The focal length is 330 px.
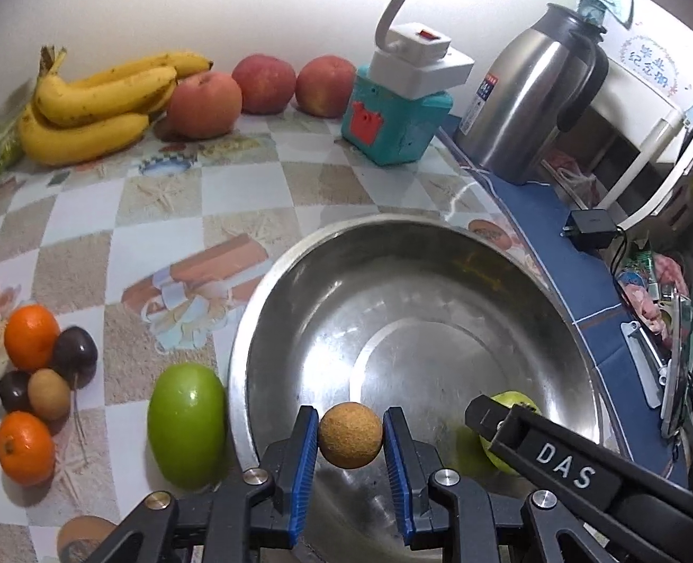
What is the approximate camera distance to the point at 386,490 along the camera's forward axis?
136 mm

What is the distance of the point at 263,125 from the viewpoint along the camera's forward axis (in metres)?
0.31

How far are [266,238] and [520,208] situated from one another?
0.30 meters

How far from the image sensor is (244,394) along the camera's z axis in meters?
0.12

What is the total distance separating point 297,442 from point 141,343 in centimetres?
11.5

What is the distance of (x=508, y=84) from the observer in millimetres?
315

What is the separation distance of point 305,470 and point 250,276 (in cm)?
13.5

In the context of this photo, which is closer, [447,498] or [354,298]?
[447,498]

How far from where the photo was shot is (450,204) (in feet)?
0.98

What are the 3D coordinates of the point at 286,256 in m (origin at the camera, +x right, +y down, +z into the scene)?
(-0.031, -0.013, 0.166)

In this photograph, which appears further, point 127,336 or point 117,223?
point 117,223

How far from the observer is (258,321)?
14.0cm

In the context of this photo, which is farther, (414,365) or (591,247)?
(591,247)

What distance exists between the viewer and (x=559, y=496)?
0.191 ft

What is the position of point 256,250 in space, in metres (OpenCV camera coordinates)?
(-0.057, -0.021, 0.203)

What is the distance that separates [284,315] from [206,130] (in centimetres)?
20.8

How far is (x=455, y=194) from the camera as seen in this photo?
1.026 ft

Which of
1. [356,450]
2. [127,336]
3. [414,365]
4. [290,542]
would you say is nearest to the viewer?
[290,542]

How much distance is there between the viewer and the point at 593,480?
0.173 ft

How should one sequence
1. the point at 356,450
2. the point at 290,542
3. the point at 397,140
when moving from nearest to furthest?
the point at 290,542, the point at 356,450, the point at 397,140

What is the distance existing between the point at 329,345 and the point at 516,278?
0.484 ft

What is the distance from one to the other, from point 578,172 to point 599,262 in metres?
0.23

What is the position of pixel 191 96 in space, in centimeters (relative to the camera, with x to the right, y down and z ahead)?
(-13.3, -16.9, 22.9)
